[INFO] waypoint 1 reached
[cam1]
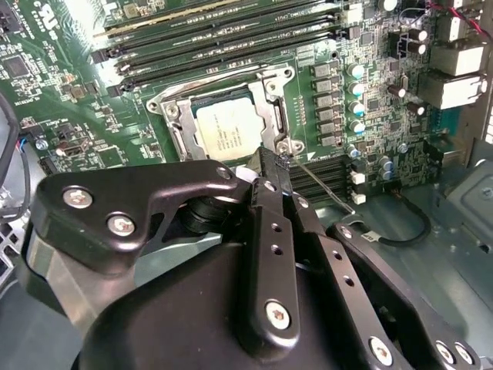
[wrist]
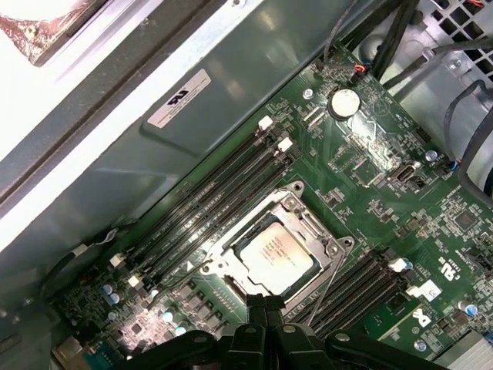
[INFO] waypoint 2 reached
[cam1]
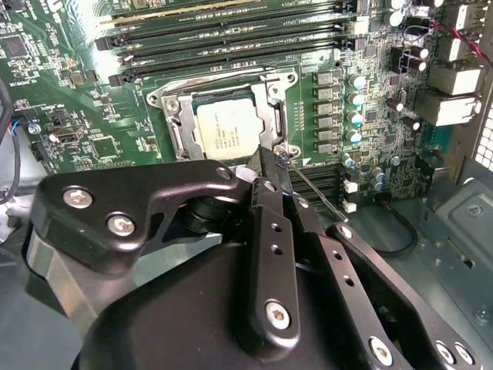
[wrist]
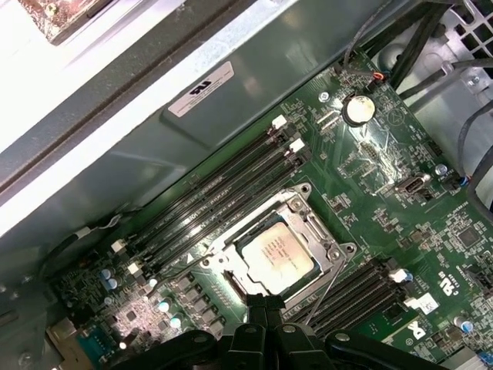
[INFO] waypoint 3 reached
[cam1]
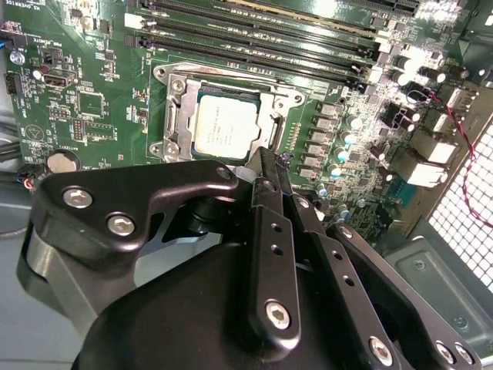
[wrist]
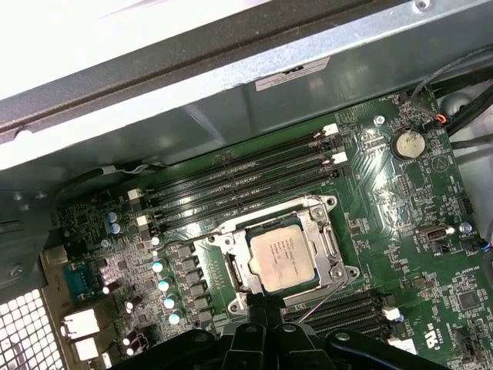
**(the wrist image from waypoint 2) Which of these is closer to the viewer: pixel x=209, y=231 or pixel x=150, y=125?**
pixel x=150, y=125

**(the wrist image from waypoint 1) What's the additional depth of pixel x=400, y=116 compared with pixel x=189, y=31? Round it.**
14 centimetres

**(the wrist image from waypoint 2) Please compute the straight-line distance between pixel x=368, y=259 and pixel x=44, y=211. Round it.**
21 centimetres

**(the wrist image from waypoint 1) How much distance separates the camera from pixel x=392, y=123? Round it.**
22 centimetres

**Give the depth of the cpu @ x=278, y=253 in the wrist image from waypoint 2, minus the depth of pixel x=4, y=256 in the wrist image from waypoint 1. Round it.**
10 centimetres

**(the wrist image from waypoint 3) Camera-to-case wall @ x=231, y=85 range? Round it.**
8 centimetres

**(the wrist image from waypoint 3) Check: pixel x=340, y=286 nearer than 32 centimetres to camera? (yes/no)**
yes

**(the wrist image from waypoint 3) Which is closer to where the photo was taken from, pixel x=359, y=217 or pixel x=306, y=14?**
pixel x=306, y=14

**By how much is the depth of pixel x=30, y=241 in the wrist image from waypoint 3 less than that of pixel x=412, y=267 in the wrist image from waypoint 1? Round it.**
4 centimetres

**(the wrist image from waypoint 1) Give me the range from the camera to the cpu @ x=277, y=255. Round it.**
22 centimetres

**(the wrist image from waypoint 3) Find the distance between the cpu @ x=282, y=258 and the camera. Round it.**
22 centimetres

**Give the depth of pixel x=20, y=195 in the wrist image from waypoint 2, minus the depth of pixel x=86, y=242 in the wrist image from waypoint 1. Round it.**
-12 centimetres

